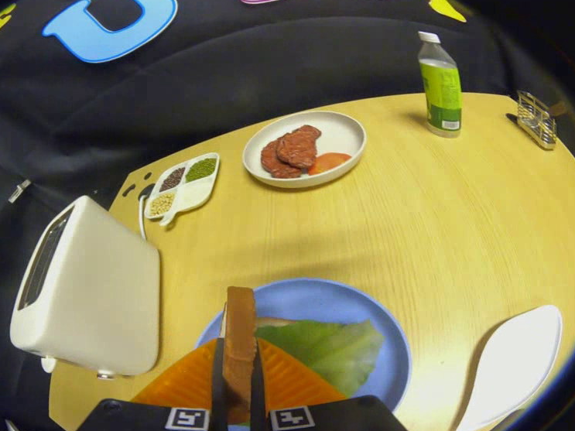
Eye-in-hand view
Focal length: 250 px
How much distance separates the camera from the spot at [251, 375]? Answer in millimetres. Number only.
95
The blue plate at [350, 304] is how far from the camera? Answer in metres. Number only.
0.215
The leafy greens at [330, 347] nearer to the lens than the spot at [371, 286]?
yes
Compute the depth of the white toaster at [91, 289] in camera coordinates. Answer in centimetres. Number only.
17.5
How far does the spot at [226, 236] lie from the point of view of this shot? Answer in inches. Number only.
13.1
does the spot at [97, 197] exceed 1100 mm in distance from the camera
no
